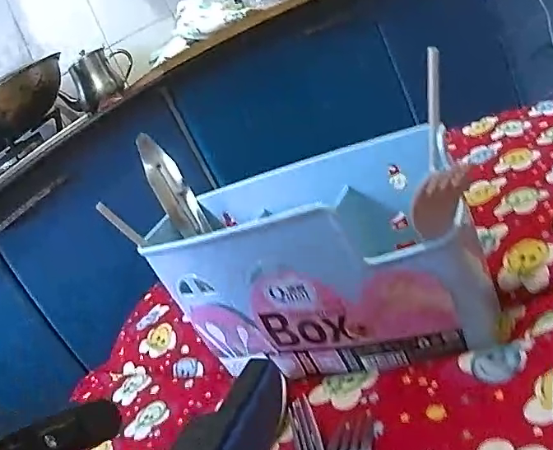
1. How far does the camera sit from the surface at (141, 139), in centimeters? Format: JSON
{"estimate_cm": 34.6}
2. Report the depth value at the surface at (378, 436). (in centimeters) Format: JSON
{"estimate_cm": 22.1}
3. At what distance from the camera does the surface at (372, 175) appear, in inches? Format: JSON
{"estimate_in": 11.0}
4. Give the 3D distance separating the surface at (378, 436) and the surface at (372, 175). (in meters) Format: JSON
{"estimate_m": 0.141}
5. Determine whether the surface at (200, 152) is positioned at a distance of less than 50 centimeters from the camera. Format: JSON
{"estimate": false}
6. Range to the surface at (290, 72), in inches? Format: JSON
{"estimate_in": 36.6}
